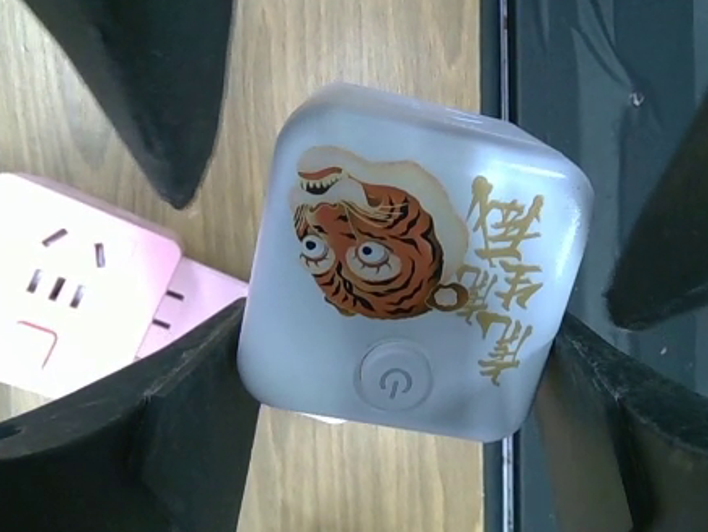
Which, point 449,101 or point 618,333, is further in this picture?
point 618,333

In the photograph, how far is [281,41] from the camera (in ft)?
0.99

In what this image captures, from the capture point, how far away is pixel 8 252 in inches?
7.89

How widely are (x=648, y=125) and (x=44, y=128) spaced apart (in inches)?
12.40

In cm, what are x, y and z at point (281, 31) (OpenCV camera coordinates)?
(-3.4, -11.1, 30.0)

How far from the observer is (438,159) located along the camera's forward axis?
10.3 cm

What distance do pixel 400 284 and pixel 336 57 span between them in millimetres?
225

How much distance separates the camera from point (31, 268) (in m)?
0.20

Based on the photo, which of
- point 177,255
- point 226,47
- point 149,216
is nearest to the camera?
point 226,47

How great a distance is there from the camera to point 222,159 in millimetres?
299

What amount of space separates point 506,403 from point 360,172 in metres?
0.05

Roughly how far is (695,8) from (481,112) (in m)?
0.16

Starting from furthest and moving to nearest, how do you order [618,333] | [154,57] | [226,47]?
[618,333] → [226,47] → [154,57]

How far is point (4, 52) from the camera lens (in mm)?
272

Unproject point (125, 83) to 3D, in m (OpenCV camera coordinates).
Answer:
(-0.028, -0.022, 0.080)

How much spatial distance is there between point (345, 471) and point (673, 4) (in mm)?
326

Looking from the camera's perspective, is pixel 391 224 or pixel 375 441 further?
pixel 375 441

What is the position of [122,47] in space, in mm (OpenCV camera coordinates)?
(-26, -24, 73)

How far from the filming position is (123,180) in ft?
0.95

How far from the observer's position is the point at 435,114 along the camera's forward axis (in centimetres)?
11.1

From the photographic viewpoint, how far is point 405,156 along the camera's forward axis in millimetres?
103

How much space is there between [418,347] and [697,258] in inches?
1.92

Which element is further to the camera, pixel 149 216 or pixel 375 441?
pixel 375 441
